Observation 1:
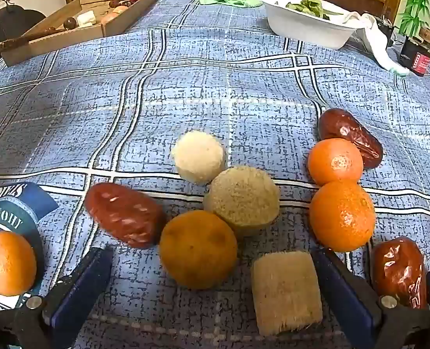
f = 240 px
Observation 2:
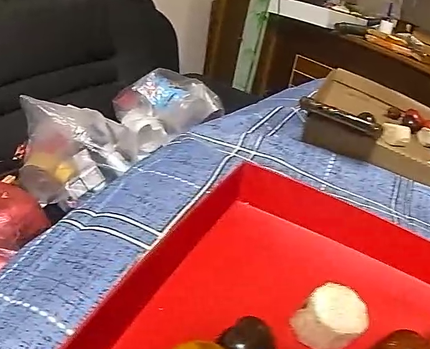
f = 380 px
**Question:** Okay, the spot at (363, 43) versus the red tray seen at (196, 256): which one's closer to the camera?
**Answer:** the red tray seen at (196, 256)

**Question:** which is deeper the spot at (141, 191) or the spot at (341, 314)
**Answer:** the spot at (141, 191)

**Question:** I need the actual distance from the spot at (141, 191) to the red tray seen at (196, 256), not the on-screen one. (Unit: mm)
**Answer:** 70 millimeters

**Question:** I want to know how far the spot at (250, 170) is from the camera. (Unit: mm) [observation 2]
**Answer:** 271 millimeters

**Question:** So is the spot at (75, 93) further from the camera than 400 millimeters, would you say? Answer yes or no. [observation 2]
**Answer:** yes

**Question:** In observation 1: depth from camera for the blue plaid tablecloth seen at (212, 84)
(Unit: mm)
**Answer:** 192 millimeters

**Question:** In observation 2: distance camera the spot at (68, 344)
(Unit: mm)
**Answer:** 125 millimeters

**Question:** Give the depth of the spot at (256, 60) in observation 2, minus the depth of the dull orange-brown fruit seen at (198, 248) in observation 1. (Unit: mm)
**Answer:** 1318 millimeters

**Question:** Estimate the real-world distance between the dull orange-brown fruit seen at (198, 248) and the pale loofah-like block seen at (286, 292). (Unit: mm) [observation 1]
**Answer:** 38 millimeters

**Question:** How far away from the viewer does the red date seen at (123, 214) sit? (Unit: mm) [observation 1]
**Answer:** 101 millimeters

